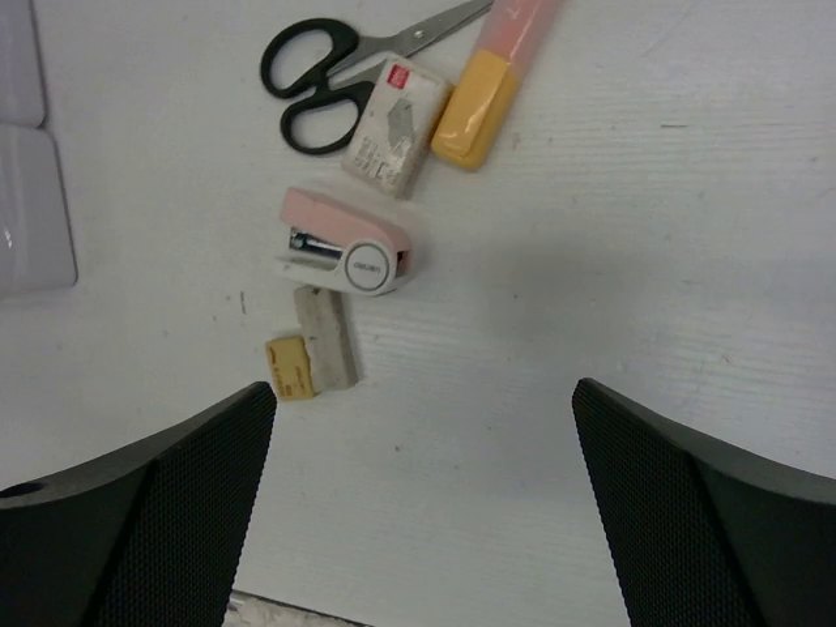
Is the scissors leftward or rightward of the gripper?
left
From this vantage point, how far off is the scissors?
9.0 in
